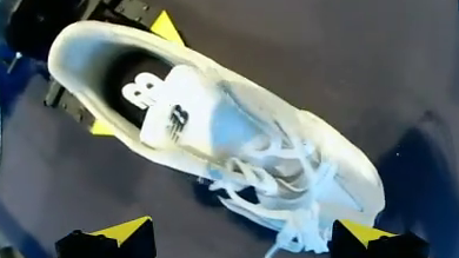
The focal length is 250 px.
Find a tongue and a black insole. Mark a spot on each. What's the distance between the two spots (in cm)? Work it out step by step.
Tongue: at (192, 116), depth ≈ 13.4 cm
Black insole: at (131, 63), depth ≈ 18.9 cm
Offset across the image ≈ 8.3 cm
Depth offset = 18.9 − 13.4 = 5.5 cm
Straight-line distance = √(offset across the image² + depth offset²) = √(8.3² + 5.5²) = 10.0 cm
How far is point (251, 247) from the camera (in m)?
0.242
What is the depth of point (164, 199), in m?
0.240
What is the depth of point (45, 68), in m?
0.236
